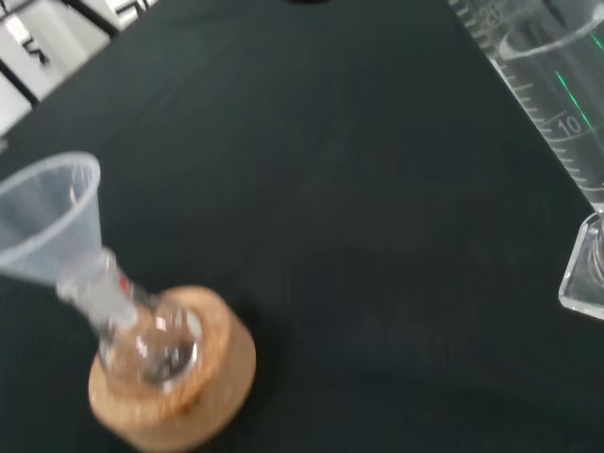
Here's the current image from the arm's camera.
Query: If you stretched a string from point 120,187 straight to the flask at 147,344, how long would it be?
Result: Estimated: 26.6 centimeters.
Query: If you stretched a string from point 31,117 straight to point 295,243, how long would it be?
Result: Estimated: 49.1 centimeters.
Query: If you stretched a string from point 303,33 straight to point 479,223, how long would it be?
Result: Estimated: 33.4 centimeters.
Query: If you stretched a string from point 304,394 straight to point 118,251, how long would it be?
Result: Estimated: 20.6 centimeters.
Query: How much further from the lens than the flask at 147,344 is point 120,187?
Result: The gap is 23.7 centimeters.
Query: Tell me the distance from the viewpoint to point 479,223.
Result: Approximately 30.4 centimeters.
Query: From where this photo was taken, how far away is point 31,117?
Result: Point 31,117 sits about 69.3 centimeters away.
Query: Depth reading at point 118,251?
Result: 41.6 centimeters, roughly.
